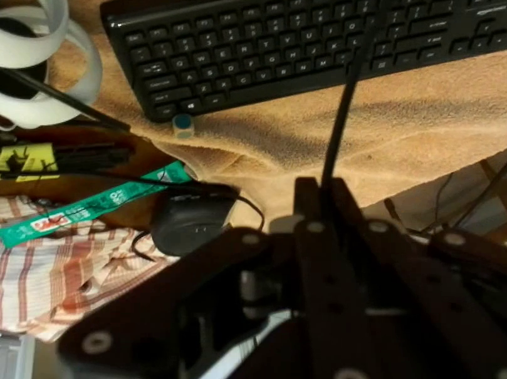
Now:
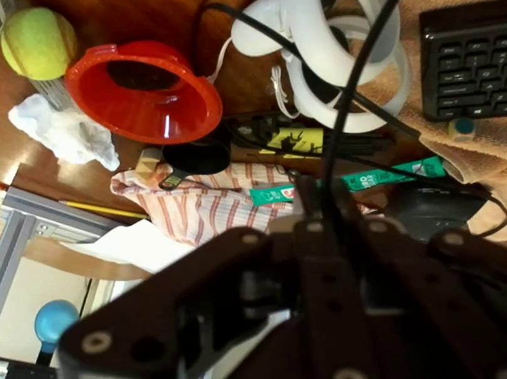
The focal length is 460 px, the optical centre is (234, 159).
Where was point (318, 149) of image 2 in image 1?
[52, 165]
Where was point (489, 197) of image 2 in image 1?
[237, 197]
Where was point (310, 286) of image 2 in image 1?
on the gripper
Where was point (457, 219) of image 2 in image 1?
[213, 223]
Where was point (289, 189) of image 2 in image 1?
[40, 220]
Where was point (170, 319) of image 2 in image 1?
on the gripper
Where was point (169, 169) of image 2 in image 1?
out of view
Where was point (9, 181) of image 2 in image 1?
out of view
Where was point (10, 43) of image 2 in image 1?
out of view
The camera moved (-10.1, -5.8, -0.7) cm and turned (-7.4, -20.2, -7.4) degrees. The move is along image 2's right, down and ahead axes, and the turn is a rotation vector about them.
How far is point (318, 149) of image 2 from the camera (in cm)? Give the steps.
Match in image 1: (52, 165)
Lens distortion: small
With the camera's turn undone = (52, 165) rotated by (7.4, 20.2, 7.4) degrees = (226, 95)
Parallax in x = 226 - 318 = -92 px
Pixels from centre = 226 - 234 = -8 px
Depth = (focal length * move right - pixels from centre * move ahead) / parallax = (460 * (-10.1) - (-8) * (-0.7)) / (-92) = (-4646 - 5.6) / (-92) = -4651.6 / (-92) = 50.6 cm
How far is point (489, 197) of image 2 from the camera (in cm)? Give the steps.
Match in image 1: (237, 197)
Lens distortion: small
With the camera's turn undone = (237, 197) rotated by (7.4, 20.2, 7.4) degrees = (405, 149)
Parallax in x = 405 - 489 = -84 px
Pixels from centre = 405 - 234 = 171 px
Depth = (focal length * move right - pixels from centre * move ahead) / parallax = (460 * (-10.1) - 171 * (-0.7)) / (-84) = (-4646 - (-119.7)) / (-84) = -4526.3 / (-84) = 53.9 cm
